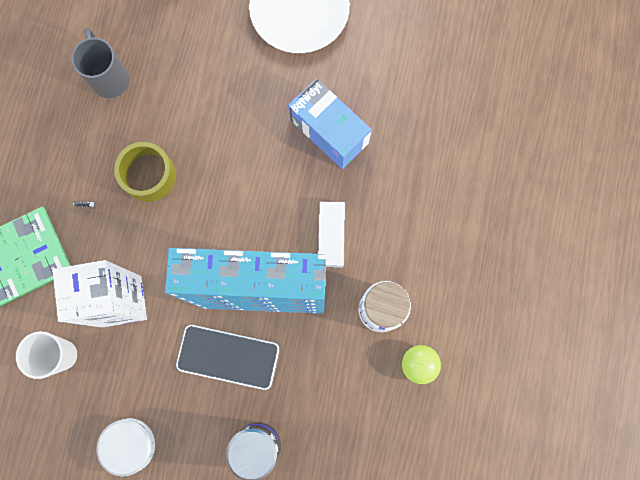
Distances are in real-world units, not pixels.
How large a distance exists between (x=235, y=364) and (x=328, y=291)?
0.193 metres

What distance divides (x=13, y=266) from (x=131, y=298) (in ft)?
0.780

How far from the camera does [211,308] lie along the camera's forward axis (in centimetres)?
112.6

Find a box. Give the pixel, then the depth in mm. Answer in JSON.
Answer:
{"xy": [329, 123], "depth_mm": 1115}

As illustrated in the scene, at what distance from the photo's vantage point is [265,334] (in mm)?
1131

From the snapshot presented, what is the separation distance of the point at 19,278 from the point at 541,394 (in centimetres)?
87.9

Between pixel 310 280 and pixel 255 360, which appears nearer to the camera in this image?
pixel 310 280

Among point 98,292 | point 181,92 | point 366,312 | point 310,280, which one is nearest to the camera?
point 310,280

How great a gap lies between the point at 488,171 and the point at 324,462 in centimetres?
55.7

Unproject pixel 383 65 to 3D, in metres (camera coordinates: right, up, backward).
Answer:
(0.112, 0.308, -1.209)

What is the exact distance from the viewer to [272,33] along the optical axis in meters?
1.207

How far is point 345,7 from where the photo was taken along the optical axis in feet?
3.950

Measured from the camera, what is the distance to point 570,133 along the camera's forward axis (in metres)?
1.187

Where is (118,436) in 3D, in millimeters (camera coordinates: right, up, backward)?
(-315, -307, -1070)

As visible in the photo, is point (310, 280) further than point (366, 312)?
No

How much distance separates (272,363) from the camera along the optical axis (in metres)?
1.115

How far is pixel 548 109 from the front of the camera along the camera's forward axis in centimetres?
119.4

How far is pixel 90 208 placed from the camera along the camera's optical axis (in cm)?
116.0
